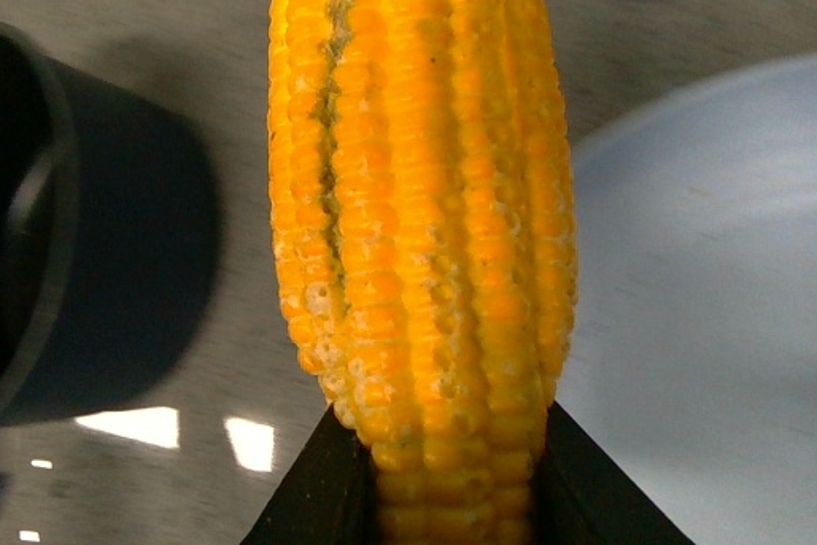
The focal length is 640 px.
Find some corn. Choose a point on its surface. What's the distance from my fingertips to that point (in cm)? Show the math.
Where the fingertips would meet: at (419, 389), depth ≈ 10.0 cm
Corn: at (423, 199), depth ≈ 7.6 cm
Forward = object depth − fingertip depth = 7.6 − 10.0 = -2.4 cm
Right of the fingertips ≈ -0.1 cm
Down from the fingertips ≈ -2.8 cm
Distance = √(forward² + right² + down²) = √((-2.4)² + (-0.1)² + (-2.8)²) = 3.7 cm
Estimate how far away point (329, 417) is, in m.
0.09
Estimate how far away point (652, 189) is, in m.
0.19
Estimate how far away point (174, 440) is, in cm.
28.7
